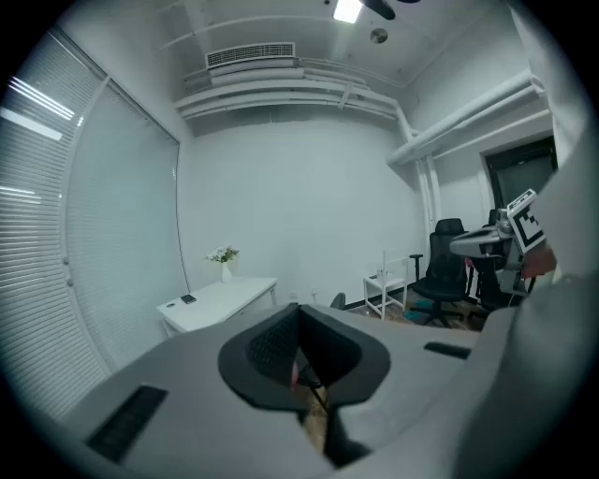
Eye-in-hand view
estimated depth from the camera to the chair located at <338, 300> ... 0.709 meters
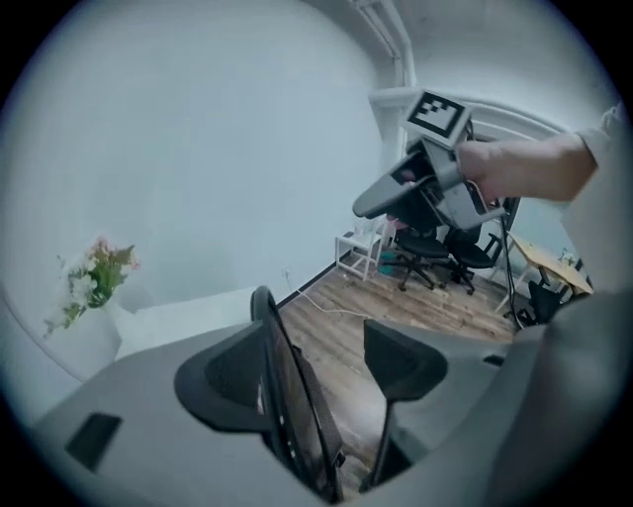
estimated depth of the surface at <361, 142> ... 1.414 meters
